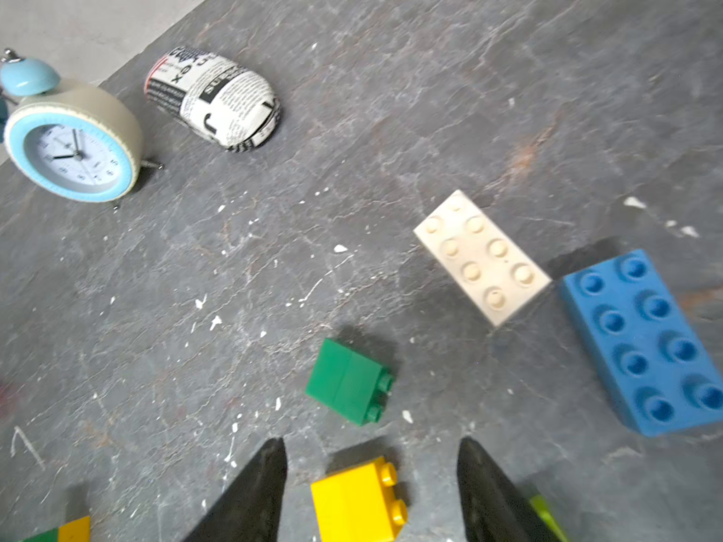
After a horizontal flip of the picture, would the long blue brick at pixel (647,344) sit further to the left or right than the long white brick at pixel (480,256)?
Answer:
left
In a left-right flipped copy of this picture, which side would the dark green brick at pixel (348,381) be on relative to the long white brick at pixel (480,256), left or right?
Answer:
right
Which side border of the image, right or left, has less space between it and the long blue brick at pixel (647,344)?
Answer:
right
